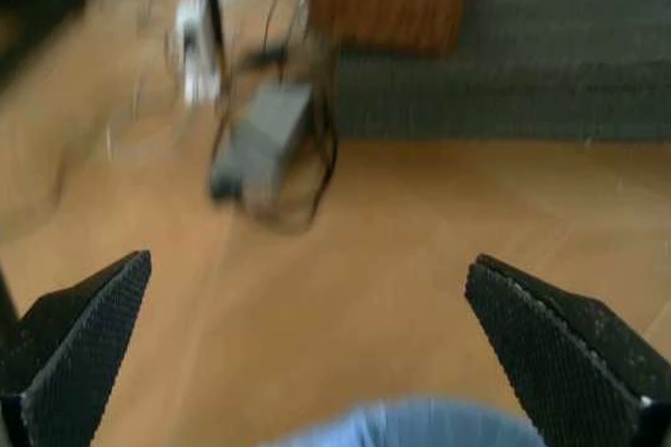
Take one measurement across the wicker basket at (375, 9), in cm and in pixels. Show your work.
True size ≈ 28.8 cm
Endpoints: (310, 9), (462, 9)
Size in pixels = 462 - 310 = 152 px
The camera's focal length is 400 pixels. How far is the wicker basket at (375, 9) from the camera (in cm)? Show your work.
Distance = focal length * true size / size in pixels = 400 * 28.8 / 152 = 75.8 cm
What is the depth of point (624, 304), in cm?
55.2
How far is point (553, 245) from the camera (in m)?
0.619
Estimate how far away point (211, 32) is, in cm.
96.5
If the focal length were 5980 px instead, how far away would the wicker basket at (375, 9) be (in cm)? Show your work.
Distance = focal length * true size / size in pixels = 5980 * 28.8 / 152 = 1133.1 cm
